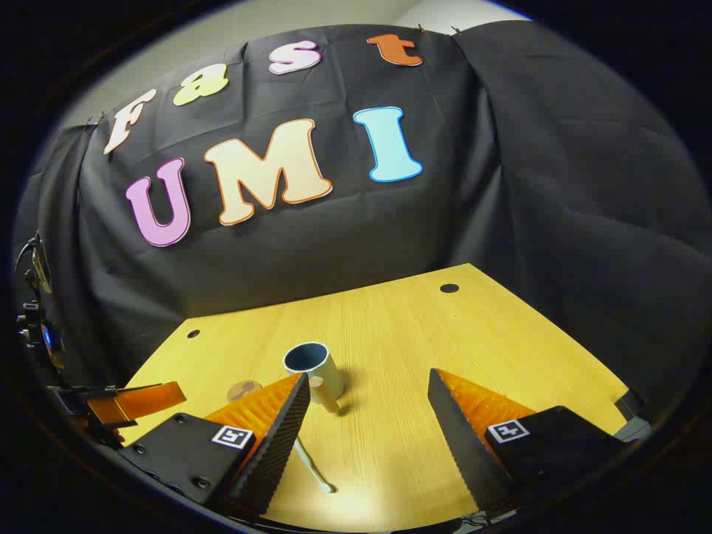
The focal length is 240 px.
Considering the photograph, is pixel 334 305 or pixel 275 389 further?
pixel 334 305

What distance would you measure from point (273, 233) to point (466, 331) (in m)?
0.60

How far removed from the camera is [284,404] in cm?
10.0

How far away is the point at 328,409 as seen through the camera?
27.0 centimetres

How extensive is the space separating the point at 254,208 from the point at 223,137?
0.31 meters

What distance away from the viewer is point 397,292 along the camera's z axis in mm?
672

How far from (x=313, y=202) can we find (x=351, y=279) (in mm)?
293

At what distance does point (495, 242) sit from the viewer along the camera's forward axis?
70.2cm

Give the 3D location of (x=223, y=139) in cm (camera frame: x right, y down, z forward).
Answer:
(-43.2, -46.7, 57.6)

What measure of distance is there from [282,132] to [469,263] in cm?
76.9

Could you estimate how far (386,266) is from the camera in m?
0.75

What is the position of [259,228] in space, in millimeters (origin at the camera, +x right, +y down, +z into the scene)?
(-299, -137, 687)

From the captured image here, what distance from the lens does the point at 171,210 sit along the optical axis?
604 mm

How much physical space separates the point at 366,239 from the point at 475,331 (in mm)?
436

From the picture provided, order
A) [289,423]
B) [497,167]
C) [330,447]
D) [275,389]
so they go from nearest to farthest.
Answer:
1. [289,423]
2. [275,389]
3. [330,447]
4. [497,167]

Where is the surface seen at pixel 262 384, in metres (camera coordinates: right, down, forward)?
(-0.193, 0.267, 0.402)

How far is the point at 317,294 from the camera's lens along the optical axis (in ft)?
2.53

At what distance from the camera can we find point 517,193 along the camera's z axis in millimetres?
612

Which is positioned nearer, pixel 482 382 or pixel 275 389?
pixel 275 389

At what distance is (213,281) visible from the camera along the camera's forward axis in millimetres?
733

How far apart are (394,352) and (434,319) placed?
0.13 m

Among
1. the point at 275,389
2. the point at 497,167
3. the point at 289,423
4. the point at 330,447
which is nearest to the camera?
the point at 289,423

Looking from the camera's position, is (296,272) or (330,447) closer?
(330,447)
